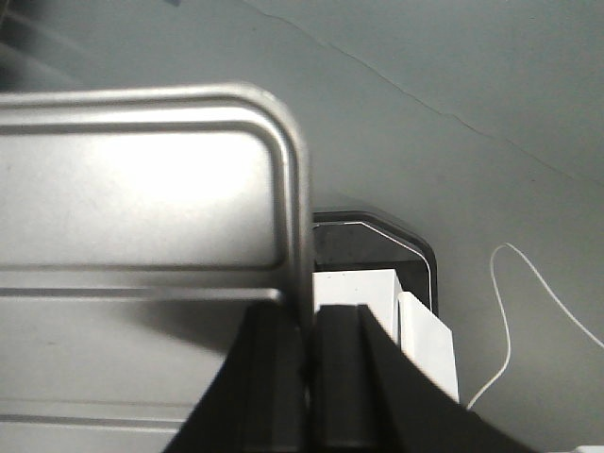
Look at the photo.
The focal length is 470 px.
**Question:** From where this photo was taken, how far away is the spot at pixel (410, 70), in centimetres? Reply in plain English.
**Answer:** The camera sees the spot at pixel (410, 70) at a depth of 90.1 centimetres.

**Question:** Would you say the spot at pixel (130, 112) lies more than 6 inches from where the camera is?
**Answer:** No

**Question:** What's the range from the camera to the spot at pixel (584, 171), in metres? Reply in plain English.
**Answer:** The camera is separated from the spot at pixel (584, 171) by 0.925 metres.

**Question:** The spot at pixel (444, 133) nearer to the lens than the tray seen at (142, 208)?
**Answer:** No

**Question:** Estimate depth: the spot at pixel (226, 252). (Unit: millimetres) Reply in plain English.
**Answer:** Along the camera's viewing axis, the spot at pixel (226, 252) is 122 millimetres out.

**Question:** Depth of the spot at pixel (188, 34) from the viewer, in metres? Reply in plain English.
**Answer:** The camera sees the spot at pixel (188, 34) at a depth of 1.199 metres.

